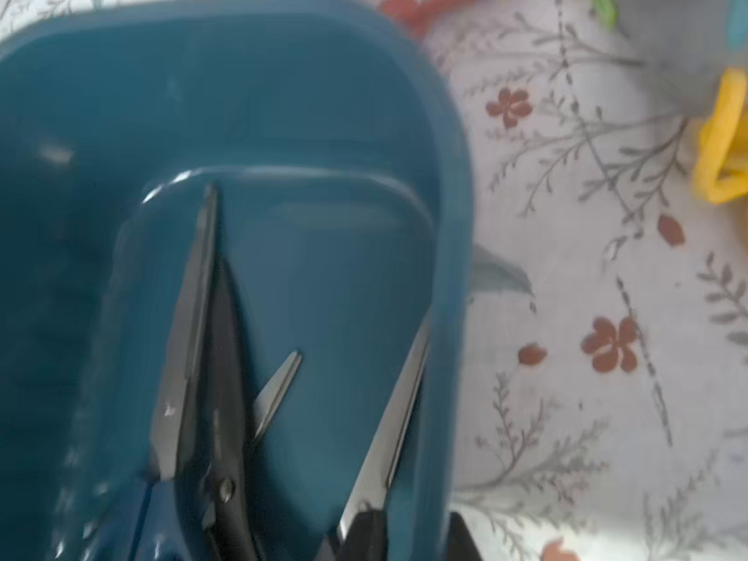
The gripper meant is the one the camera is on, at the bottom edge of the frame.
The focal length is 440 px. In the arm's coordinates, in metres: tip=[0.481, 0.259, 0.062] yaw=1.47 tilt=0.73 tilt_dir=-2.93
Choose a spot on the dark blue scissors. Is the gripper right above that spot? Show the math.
Dark blue scissors: pixel (149, 540)
Where the gripper would land: (409, 539)
Error right in the picture ≈ -0.091 m
Error up in the picture ≈ -0.014 m
Picture right, in the arm's axes = (cos(yaw), sin(yaw)) = (cos(1.47), sin(1.47)) = (0.101, 0.995)
Picture up, in the arm's axes = (-sin(yaw), cos(yaw)) = (-0.995, 0.101)
Move = error right * picture right + error up * picture up = -0.091 * (0.101, 0.995) + (-0.014) * (-0.995, 0.101) = (0.005, -0.092) m
New position = tip + move = (0.481, 0.259) + (0.005, -0.092) = (0.486, 0.167) m
Length of the move = sqrt(0.005^2 + (-0.092)^2) = 0.092 m
Lined up (within 0.02 m)? 0.092 >= 0.02, so no
